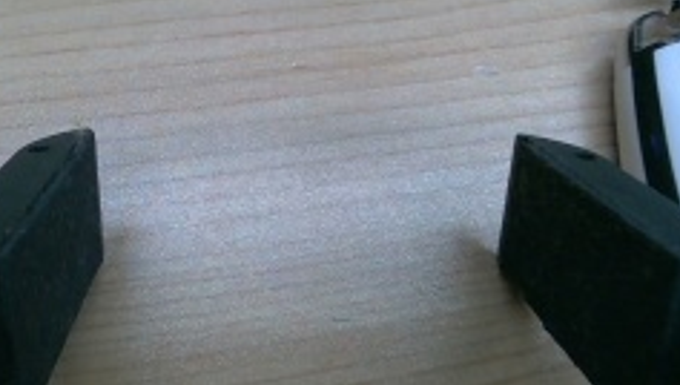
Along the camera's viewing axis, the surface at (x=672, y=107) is 15.4 centimetres out.
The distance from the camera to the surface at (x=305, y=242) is 14.4 centimetres.
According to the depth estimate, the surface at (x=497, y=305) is 13.3 centimetres from the camera.
